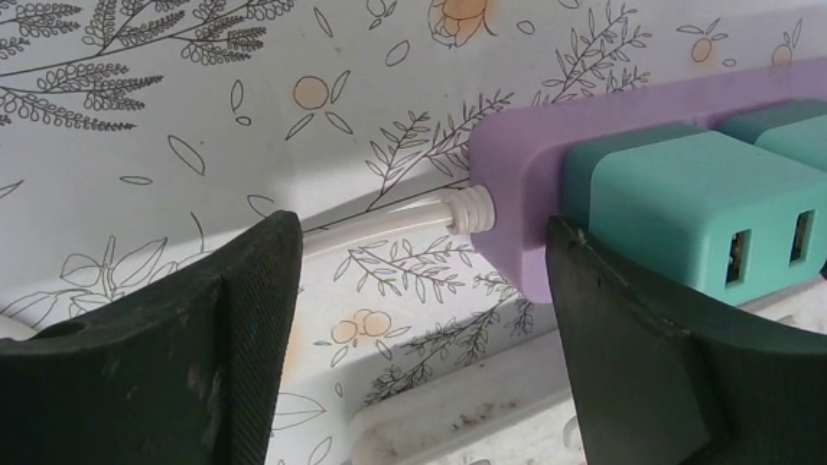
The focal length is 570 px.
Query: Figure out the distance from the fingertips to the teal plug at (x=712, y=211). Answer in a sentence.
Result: I estimate 70 millimeters.
